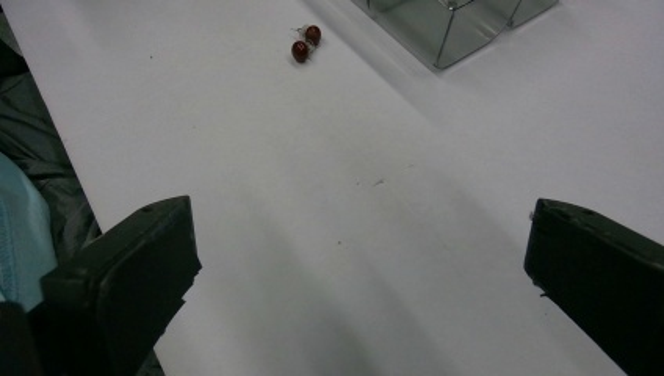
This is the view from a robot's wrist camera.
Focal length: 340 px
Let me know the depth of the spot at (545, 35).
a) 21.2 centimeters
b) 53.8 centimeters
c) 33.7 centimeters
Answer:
a
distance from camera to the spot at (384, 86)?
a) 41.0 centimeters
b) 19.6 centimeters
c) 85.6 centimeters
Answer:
b
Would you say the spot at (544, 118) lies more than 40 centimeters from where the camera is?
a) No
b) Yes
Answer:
a
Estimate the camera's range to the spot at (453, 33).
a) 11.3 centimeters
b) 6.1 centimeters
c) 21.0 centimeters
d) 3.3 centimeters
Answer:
c
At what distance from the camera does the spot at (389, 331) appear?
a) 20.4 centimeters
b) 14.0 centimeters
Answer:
b
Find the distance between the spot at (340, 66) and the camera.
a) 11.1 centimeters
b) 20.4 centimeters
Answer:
b
